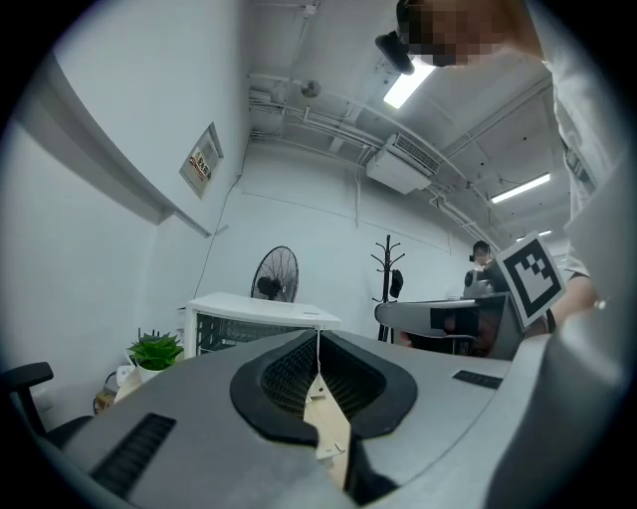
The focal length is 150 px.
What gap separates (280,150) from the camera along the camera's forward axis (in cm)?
197.2

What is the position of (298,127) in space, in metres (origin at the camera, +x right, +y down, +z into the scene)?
(-0.314, -1.831, 1.808)

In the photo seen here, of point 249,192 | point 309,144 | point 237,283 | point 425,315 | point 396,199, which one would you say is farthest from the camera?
point 396,199

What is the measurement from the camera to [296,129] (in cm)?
184.1

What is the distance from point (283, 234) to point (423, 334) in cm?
179.8

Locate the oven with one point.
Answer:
[254, 323]

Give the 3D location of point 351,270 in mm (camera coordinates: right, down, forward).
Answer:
(429, 245, 1957)

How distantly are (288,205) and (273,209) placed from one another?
202mm

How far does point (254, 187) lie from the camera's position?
1.80 metres

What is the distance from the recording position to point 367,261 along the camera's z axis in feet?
6.71

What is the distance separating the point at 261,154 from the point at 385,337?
9.088ft

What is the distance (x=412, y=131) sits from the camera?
1371 mm

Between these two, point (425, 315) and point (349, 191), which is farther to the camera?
point (349, 191)

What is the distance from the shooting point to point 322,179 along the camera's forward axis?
6.864 feet

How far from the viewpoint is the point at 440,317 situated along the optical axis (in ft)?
0.35

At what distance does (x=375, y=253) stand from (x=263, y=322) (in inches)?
79.29

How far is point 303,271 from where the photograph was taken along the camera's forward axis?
1.78 m

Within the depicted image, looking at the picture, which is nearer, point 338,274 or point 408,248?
point 338,274
